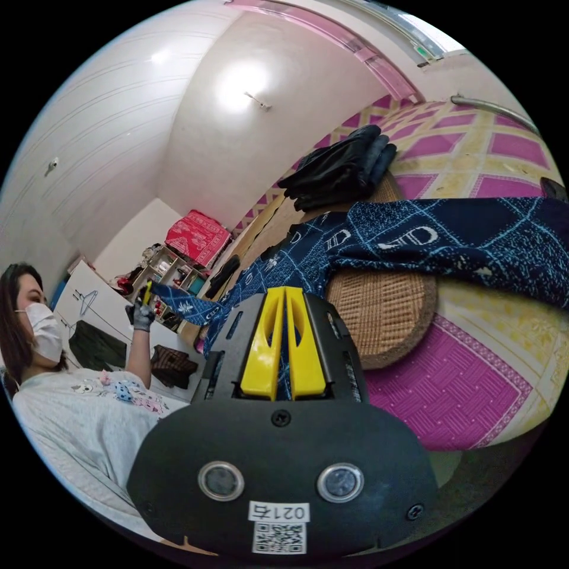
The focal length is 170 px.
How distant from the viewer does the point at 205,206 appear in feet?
9.162

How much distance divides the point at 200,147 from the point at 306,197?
2641mm

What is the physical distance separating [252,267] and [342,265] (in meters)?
0.549

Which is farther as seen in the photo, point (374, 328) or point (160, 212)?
point (160, 212)

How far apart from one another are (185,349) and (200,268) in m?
1.451

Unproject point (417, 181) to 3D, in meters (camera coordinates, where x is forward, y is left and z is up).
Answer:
(0.265, -0.299, 0.244)

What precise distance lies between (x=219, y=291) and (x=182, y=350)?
6.338ft

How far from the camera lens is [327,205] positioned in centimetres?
52.1

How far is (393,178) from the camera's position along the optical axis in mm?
330

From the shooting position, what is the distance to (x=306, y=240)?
1.616 ft

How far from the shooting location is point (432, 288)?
0.469 feet

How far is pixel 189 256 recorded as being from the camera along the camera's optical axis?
2672mm

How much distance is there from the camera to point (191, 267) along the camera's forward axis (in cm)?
287.3

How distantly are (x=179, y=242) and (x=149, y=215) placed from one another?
1.288 meters

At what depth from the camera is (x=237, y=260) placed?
1.069 meters

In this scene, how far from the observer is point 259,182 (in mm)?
2165

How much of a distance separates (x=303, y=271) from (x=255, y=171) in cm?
236.5

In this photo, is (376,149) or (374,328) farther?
(376,149)

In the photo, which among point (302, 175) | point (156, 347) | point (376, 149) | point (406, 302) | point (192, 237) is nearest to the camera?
point (406, 302)

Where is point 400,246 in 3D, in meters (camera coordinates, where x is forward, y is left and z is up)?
(0.184, -0.148, 0.054)

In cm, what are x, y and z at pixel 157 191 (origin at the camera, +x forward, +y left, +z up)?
(270.0, 286.7, 216.8)

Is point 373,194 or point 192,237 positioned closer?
point 373,194

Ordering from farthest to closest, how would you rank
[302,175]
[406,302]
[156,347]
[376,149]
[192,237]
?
[192,237] → [156,347] → [302,175] → [376,149] → [406,302]
